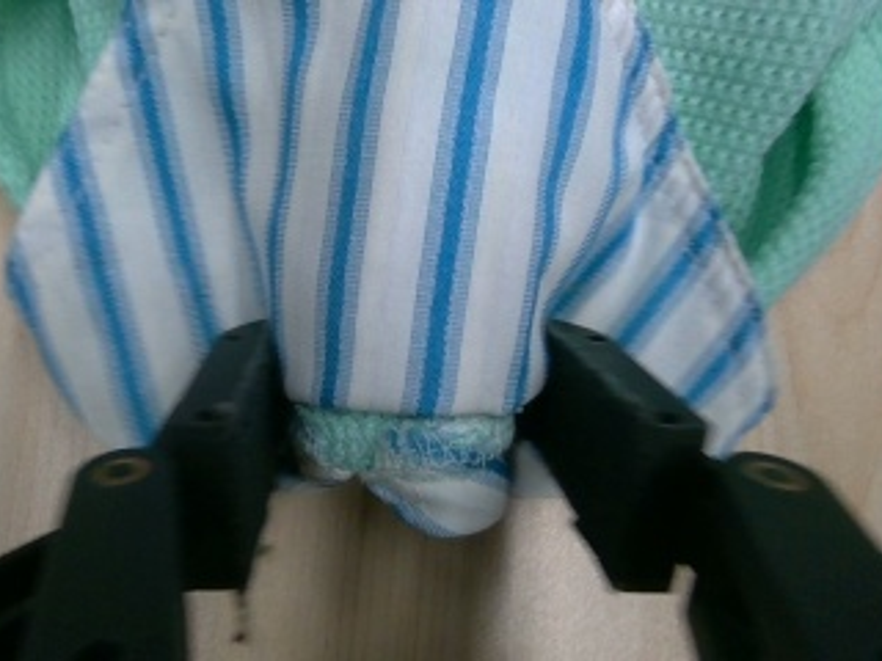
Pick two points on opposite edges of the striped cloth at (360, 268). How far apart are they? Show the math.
Physical size: about 10.7 cm
Edge pixels: (6, 268), (745, 268)
Size in pixels = 745 - 6 = 739 px
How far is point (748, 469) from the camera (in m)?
0.07
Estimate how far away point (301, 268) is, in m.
0.08
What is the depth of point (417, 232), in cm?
7.4
